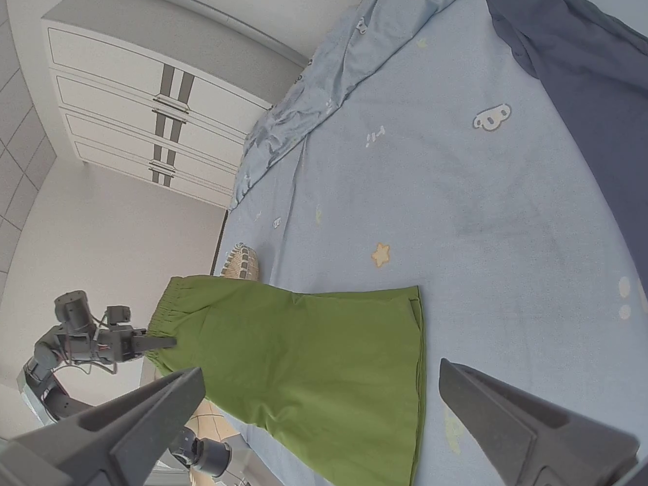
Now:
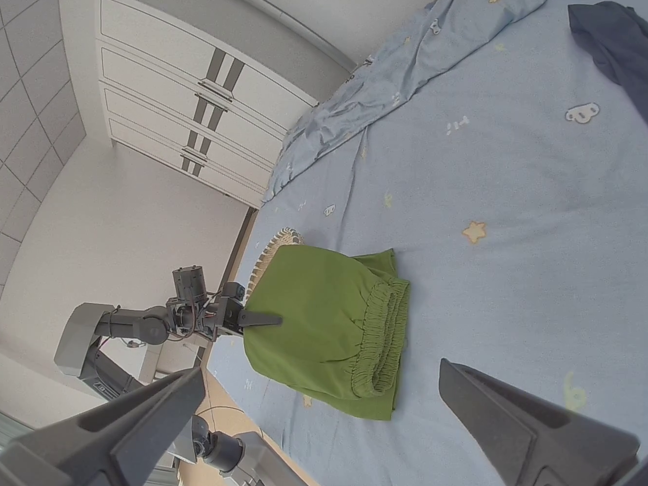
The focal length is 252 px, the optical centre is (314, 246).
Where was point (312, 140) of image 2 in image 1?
[263, 149]
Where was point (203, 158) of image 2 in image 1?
[171, 169]
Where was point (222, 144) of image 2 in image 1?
[187, 154]
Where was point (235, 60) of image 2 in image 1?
[185, 74]
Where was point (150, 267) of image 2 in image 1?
[135, 280]
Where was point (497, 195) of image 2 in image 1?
[401, 215]
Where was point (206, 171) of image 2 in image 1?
[176, 180]
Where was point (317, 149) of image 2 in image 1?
[267, 158]
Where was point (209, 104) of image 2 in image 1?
[168, 118]
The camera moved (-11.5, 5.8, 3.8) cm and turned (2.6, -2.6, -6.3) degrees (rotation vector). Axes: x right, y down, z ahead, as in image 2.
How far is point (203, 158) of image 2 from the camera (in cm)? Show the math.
Same point in image 1: (171, 169)
Lens distortion: too large to triangulate
Depth ≈ 206.0 cm
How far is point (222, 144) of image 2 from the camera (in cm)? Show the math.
Same point in image 1: (187, 154)
Lens distortion: too large to triangulate
Depth ≈ 184.5 cm
